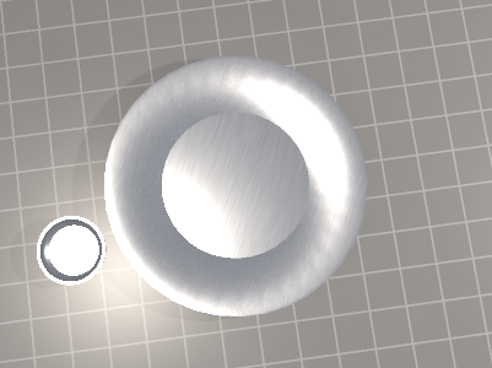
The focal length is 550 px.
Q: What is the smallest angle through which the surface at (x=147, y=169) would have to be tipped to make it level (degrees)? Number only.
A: 19
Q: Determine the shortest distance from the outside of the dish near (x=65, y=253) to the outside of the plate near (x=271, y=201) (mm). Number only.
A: 9
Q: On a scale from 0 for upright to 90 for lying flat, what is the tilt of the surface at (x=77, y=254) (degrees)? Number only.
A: 90
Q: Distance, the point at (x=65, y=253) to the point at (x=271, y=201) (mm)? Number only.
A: 176
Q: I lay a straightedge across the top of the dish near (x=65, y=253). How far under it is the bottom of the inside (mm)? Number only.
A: 9
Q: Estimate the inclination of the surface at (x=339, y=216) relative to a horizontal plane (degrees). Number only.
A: 9
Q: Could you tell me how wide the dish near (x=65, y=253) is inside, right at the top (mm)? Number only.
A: 51
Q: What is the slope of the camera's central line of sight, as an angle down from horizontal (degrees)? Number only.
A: 82
